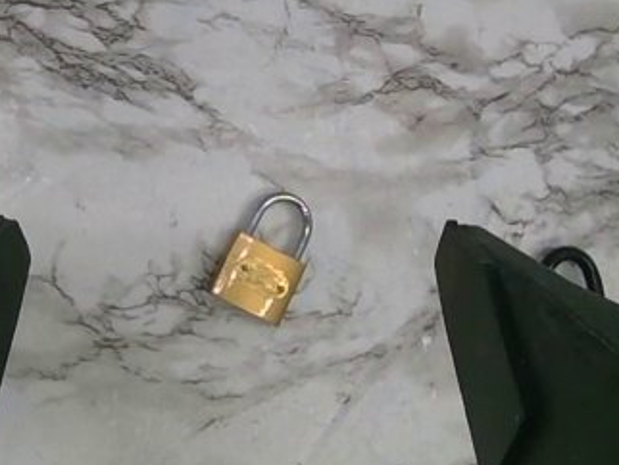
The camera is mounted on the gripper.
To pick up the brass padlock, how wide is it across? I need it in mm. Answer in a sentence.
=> Width-wise, the brass padlock comes in at 35mm.
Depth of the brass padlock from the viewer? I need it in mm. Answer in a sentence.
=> The distance between the camera and the brass padlock comes out to 337mm.
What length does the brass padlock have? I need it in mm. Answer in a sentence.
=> The object referred to as the brass padlock is roughly 59mm long.
